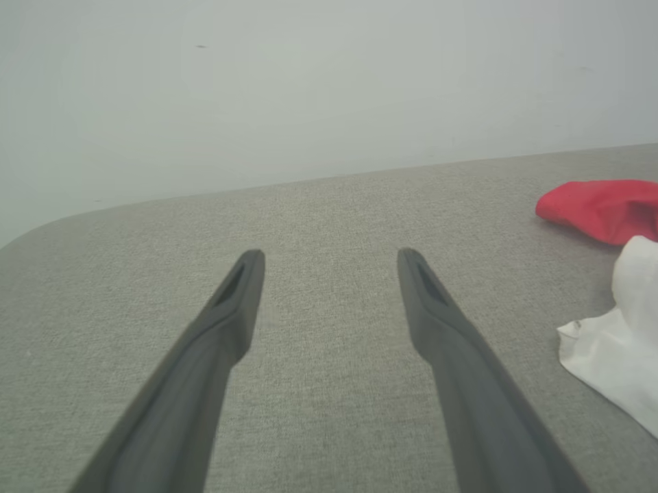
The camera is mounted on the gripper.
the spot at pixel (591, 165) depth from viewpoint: 38.7 centimetres
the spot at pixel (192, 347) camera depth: 7.3 centimetres
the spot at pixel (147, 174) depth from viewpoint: 63.6 centimetres
